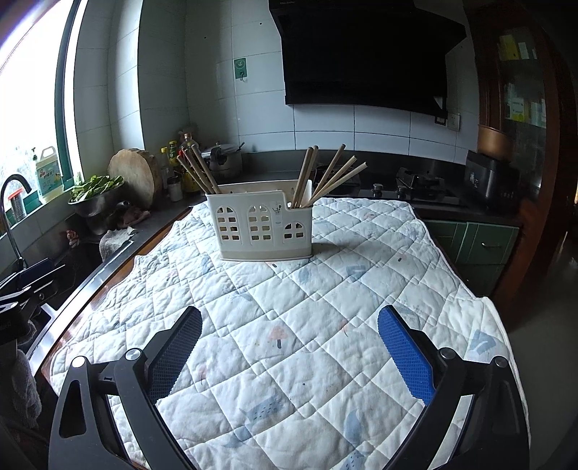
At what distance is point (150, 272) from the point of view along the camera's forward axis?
1.391 ft

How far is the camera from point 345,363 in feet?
0.790

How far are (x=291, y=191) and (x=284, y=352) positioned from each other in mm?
294

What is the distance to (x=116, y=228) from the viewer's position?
0.709 m

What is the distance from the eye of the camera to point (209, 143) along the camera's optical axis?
1.201 meters

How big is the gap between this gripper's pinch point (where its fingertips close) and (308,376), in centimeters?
15.5

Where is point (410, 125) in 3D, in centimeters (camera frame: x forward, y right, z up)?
(96.8, 68.4, 67.1)

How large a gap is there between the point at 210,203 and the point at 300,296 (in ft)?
0.751

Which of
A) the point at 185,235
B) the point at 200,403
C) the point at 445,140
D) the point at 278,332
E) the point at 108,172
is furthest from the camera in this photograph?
the point at 445,140

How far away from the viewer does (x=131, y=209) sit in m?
0.769

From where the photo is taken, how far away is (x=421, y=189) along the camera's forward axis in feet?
2.774

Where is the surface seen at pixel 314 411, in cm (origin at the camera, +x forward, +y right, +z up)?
(19.1, 2.8, -17.8)

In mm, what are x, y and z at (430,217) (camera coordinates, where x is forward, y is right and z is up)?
(707, 534, 109)

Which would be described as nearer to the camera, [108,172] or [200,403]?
[200,403]

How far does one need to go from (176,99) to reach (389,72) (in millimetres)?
1166

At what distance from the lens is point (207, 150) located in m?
1.010

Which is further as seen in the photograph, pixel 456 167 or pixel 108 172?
pixel 456 167

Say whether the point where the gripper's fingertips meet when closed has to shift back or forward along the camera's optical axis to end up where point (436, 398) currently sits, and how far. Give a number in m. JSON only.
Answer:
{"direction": "back", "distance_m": 0.086}

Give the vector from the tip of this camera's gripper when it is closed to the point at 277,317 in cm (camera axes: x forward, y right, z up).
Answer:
(18.9, -1.7, -6.9)

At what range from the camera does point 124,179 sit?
2.353 ft

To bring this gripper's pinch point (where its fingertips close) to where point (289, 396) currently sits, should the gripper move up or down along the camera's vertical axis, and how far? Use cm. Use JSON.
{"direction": "down", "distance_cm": 13.2}

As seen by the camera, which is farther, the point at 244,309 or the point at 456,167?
the point at 456,167

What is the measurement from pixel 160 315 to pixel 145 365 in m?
0.315

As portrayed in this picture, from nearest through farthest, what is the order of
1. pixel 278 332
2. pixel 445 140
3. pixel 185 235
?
pixel 278 332, pixel 185 235, pixel 445 140

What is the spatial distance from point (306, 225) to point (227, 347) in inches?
9.90

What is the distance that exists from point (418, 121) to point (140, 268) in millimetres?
1401

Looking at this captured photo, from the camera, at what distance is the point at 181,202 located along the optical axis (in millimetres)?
876
